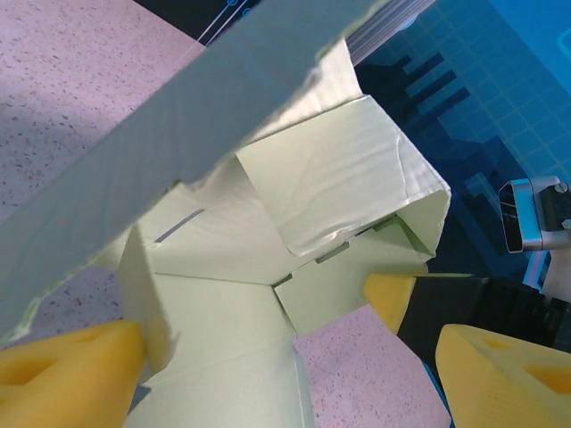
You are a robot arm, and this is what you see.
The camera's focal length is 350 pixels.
From where this photo was taken, how far away is point (486, 240), in metres? Tell me briefly. -> Point (486, 240) sits about 0.59 meters away.
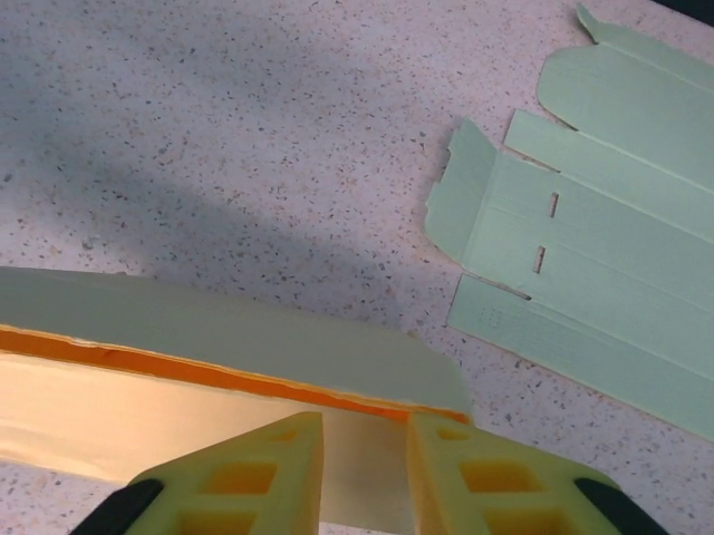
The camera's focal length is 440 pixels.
From where this photo was taken, how far away is point (184, 20), in metres? Tell me briefly. -> Point (184, 20) sits about 0.31 meters away.
